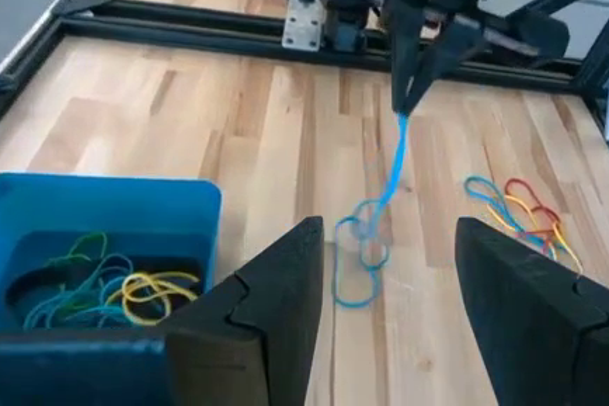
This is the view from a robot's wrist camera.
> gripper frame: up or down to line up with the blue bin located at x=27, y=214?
It's down.
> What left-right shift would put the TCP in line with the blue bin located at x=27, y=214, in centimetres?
28.7 centimetres to the left, approximately.
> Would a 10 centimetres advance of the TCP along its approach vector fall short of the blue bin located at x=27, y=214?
yes
